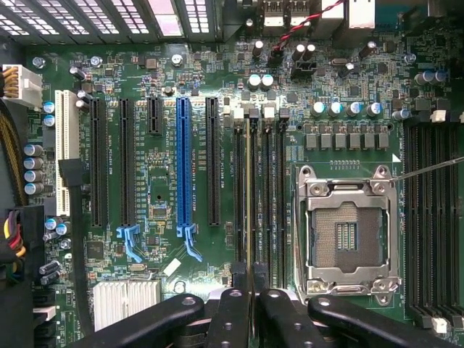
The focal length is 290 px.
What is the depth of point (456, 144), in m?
0.206
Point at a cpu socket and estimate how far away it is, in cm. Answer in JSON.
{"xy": [346, 241], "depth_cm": 20.6}
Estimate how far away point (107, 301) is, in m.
0.197
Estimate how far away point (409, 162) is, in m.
0.205
